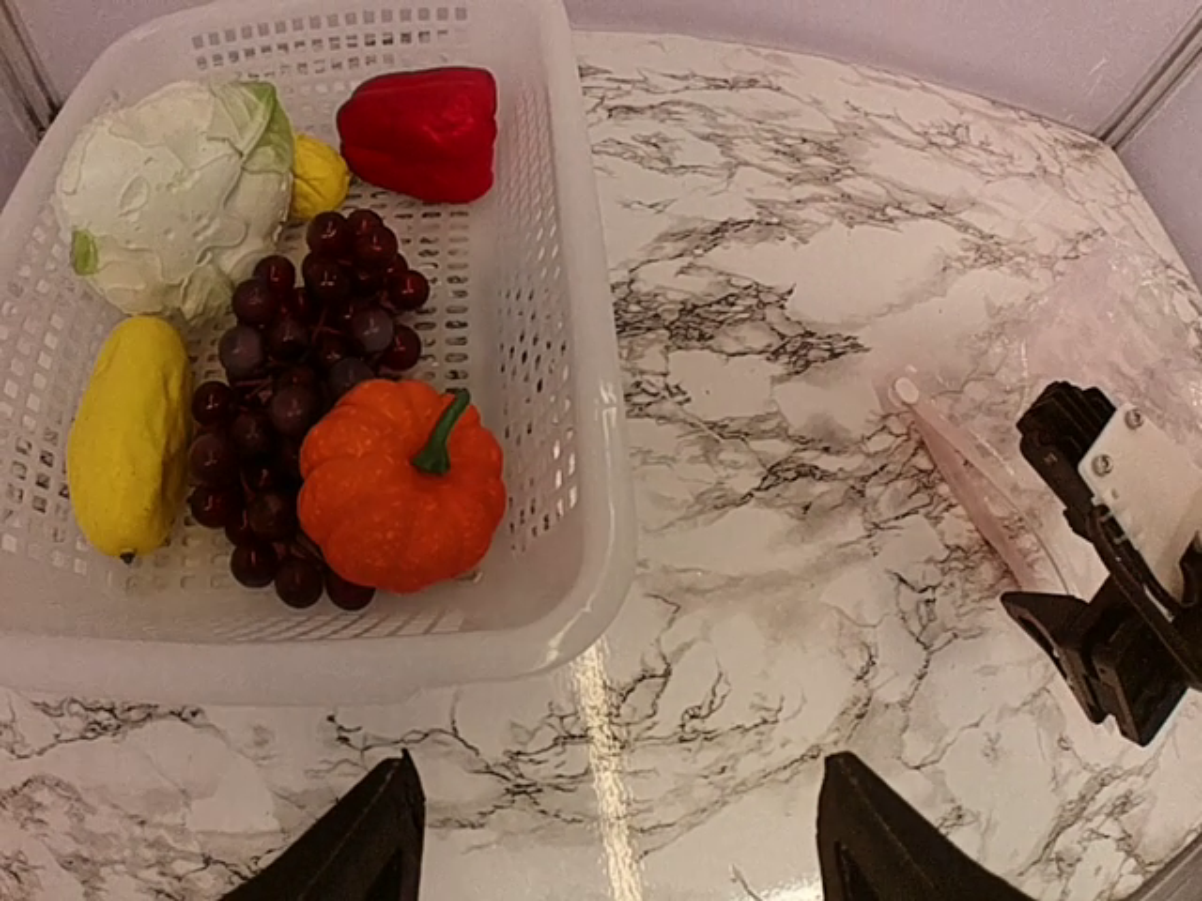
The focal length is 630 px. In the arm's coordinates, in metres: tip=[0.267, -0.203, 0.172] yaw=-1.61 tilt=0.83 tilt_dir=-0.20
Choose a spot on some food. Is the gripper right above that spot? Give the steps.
Food: at (126, 445)
Where the gripper would land: (550, 742)
Gap right in the picture ~ -0.177 m
Gap up in the picture ~ 0.098 m
Picture right, in the arm's axes = (cos(yaw), sin(yaw)) = (cos(-1.61), sin(-1.61)) = (-0.039, -0.999)
Picture up, in the arm's axes = (-sin(yaw), cos(yaw)) = (0.999, -0.039)
Move = gap right * picture right + gap up * picture up = -0.177 * (-0.039, -0.999) + 0.098 * (0.999, -0.039) = (0.105, 0.173) m
New position = tip + move = (0.267, -0.203) + (0.105, 0.173) = (0.372, -0.030) m
Distance to move = sqrt(0.105**2 + 0.173**2) = 0.202 m
Lined up (within 0.02 m)? 0.202 >= 0.02, so no
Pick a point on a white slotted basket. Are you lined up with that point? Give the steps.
White slotted basket: at (515, 327)
Where the gripper would land: (550, 742)
Gap right in the picture ~ -0.022 m
Gap up in the picture ~ 0.167 m
Picture right, in the arm's axes = (cos(yaw), sin(yaw)) = (cos(-1.61), sin(-1.61)) = (-0.039, -0.999)
Picture up, in the arm's axes = (-sin(yaw), cos(yaw)) = (0.999, -0.039)
Move = gap right * picture right + gap up * picture up = -0.022 * (-0.039, -0.999) + 0.167 * (0.999, -0.039) = (0.168, 0.015) m
New position = tip + move = (0.267, -0.203) + (0.168, 0.015) = (0.435, -0.188) m
Distance to move = sqrt(0.168**2 + 0.015**2) = 0.169 m
Lined up (within 0.02 m)? 0.169 >= 0.02, so no
